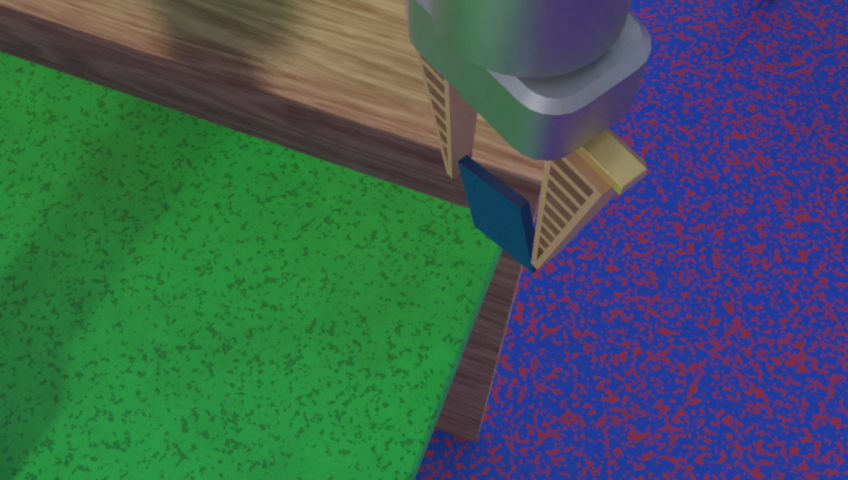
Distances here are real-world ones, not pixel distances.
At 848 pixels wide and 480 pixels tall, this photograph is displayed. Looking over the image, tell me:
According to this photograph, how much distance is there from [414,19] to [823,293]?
43.36 inches

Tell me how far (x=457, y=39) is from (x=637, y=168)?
8.6 cm

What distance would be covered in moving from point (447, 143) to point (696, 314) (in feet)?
2.96

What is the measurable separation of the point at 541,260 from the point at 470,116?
7.7 cm

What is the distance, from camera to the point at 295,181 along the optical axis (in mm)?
648

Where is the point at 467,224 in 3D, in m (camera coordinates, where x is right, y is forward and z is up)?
(0.029, 0.636, 0.010)

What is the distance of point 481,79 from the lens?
35.1 centimetres

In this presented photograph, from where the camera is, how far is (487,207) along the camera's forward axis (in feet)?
1.62

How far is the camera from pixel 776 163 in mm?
1415

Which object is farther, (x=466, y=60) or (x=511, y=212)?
(x=511, y=212)

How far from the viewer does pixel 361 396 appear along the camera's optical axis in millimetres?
576

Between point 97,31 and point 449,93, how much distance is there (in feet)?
1.28

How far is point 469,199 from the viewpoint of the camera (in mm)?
509

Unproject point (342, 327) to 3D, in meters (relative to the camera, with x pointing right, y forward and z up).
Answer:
(-0.050, 0.597, -0.054)

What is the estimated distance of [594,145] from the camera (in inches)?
14.48

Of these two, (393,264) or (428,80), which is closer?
(428,80)

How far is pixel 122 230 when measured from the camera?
0.63 metres

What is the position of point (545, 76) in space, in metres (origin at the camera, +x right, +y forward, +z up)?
(0.042, 0.332, 0.056)

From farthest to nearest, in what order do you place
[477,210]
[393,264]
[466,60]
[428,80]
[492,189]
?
[393,264], [477,210], [492,189], [428,80], [466,60]

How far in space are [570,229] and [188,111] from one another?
1.464ft

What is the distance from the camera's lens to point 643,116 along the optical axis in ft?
4.75

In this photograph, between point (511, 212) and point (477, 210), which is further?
point (477, 210)

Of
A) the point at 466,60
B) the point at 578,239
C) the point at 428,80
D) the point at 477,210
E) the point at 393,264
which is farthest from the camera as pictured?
the point at 578,239
